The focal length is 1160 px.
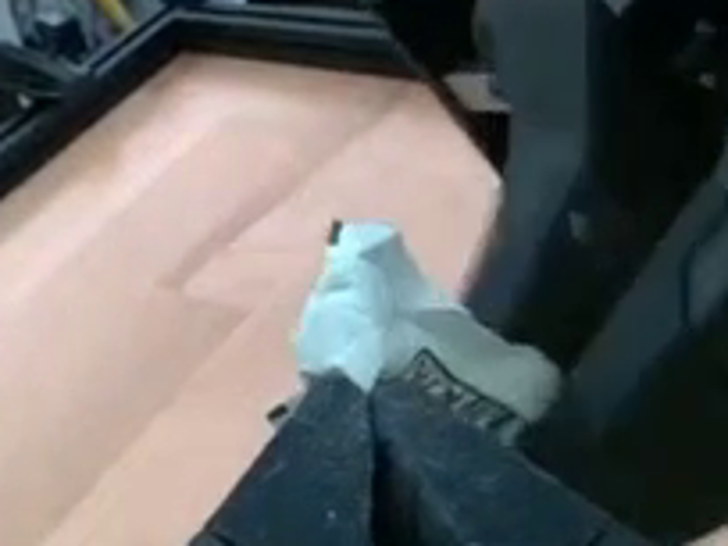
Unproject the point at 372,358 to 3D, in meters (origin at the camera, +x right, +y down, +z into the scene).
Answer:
(0.000, 0.008, 0.111)

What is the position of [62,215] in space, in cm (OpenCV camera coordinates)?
(-12.8, -2.4, 47.9)

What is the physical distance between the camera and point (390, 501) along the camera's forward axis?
0.092m

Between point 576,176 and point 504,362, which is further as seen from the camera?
point 576,176

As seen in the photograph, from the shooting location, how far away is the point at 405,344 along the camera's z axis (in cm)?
11.4

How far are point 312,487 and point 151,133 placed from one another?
453mm

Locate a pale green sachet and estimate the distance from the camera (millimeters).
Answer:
(390,333), 113 millimeters

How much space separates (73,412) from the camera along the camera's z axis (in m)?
0.384

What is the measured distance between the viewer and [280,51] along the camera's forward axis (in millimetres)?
544

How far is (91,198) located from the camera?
487 mm

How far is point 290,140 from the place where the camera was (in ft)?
1.609

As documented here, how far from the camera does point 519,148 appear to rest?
0.541 feet

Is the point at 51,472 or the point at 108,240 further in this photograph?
the point at 108,240

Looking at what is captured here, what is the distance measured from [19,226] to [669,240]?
39.1 centimetres

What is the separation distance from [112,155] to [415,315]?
41.6 centimetres

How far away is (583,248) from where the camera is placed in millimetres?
154

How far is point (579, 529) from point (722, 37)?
110 millimetres
